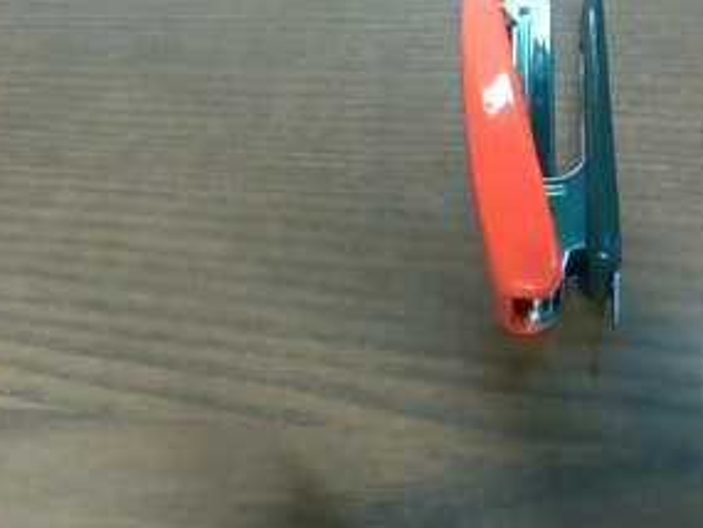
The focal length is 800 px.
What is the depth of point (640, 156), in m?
0.21
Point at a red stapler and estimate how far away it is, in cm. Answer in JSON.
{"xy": [543, 208], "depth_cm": 18.2}
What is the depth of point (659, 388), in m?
0.18
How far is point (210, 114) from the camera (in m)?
0.24
